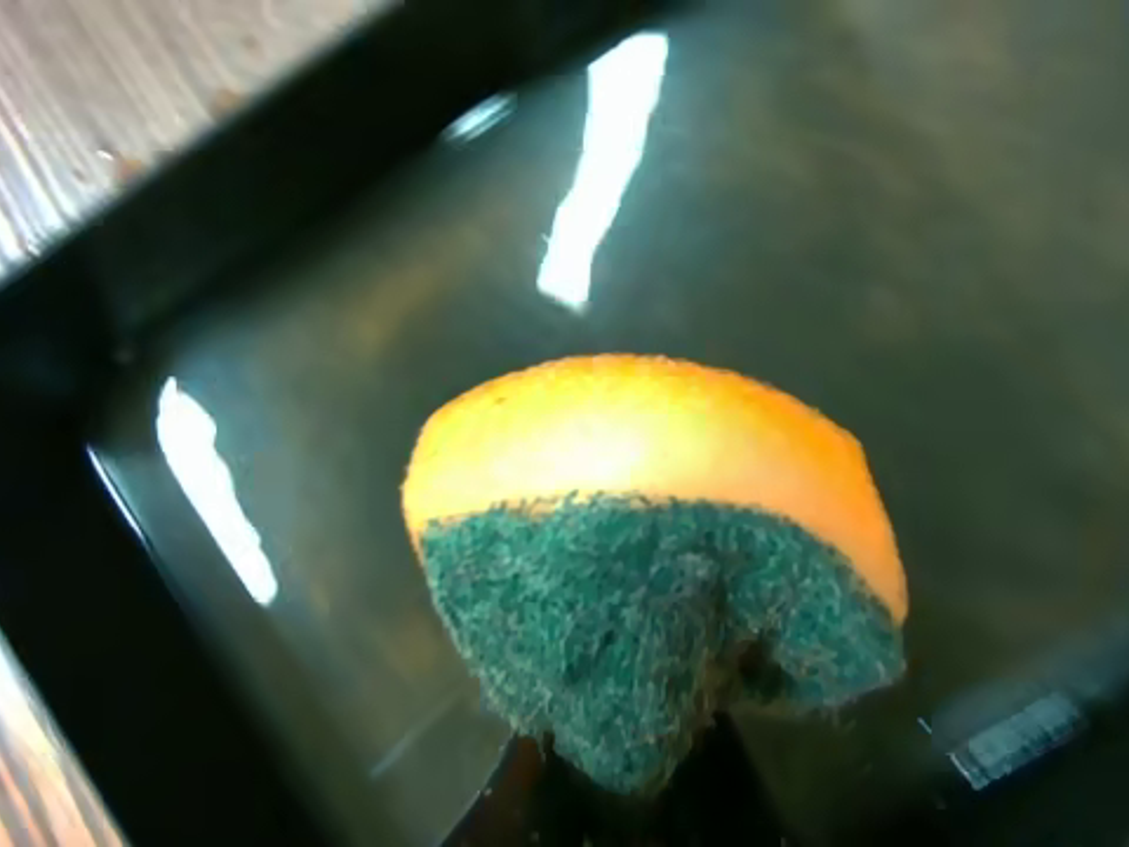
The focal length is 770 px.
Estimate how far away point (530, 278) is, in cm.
16.5
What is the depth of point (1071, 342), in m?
0.156
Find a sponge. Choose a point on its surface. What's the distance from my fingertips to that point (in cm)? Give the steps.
Where the fingertips would meet: at (623, 696), depth ~ 9.5 cm
Sponge: at (647, 525), depth ~ 7.2 cm
Forward = object depth - fingertip depth = 7.2 - 9.5 = -2.3 cm
Right of the fingertips ~ 0.3 cm
Down from the fingertips ~ -2.4 cm
Total distance = sqrt(forward**2 + right**2 + down**2) = sqrt((-2.3)**2 + 0.3**2 + (-2.4)**2) = 3.3 cm
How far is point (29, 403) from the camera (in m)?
0.156
